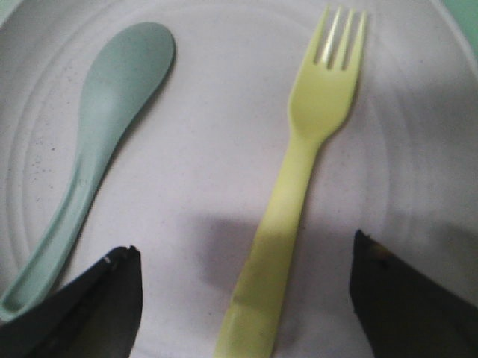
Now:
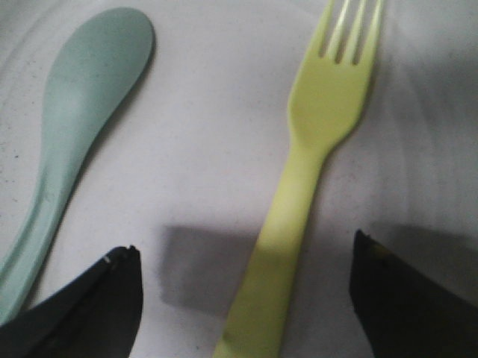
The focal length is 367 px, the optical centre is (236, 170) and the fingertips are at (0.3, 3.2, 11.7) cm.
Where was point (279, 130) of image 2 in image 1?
[281, 125]
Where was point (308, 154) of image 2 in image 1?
[305, 144]
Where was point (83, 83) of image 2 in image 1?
[115, 85]
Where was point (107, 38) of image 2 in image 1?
[136, 47]
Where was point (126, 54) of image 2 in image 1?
[151, 60]
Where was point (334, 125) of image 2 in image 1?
[326, 120]
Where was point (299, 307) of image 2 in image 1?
[297, 277]
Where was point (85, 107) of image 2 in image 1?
[116, 105]
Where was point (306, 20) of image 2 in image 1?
[303, 33]
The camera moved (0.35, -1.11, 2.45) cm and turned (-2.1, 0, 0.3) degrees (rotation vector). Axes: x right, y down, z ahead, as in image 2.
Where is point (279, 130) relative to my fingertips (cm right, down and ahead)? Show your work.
In image 1: (281, 125)
Lens distortion: small
Corrected for the turn = (281, 125) rotated by (2.1, 0, -0.3) degrees = (281, 111)
Shift in y = 111 - 130 = -19 px
Pixels from centre = 111 - 170 = -59 px
Depth = (focal length * move down - pixels from centre * move ahead) / shift = (367 * (-1.11) - (-59) * 2.45) / (-19) = (-407.37 - (-144.55)) / (-19) = -262.82 / (-19) = 13.8 cm
Right of the camera = (x - centre x) * depth / focal length = (279 - 236) * 13.8 / 367 = 1.6 cm
Down from the camera = (y - centre y) * depth / focal length = (130 - 170) * 13.8 / 367 = -1.5 cm
Offset = (right, down, depth) - fingertips = (1.6, -1.5, 13.8) - (0.3, 3.2, 11.7) = (1.3, -4.7, 2.1) cm
Would the fingertips close on that exact spot? no
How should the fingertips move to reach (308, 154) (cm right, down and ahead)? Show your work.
In image 1: (305, 144)
Lens distortion: small
Corrected for the turn = (305, 144) rotated by (2.1, 0, -0.3) degrees = (305, 130)
Shift in y = 130 - 154 = -24 px
Pixels from centre = 130 - 170 = -40 px
Depth = (focal length * move down - pixels from centre * move ahead) / shift = (367 * (-1.11) - (-40) * 2.45) / (-24) = (-407.37 - (-98)) / (-24) = -309.37 / (-24) = 12.9 cm
Right of the camera = (x - centre x) * depth / focal length = (308 - 236) * 12.9 / 367 = 2.5 cm
Down from the camera = (y - centre y) * depth / focal length = (154 - 170) * 12.9 / 367 = -0.6 cm
Offset = (right, down, depth) - fingertips = (2.5, -0.6, 12.9) - (0.3, 3.2, 11.7) = (2.2, -3.8, 1.2) cm
Would the fingertips close on that exact spot? no
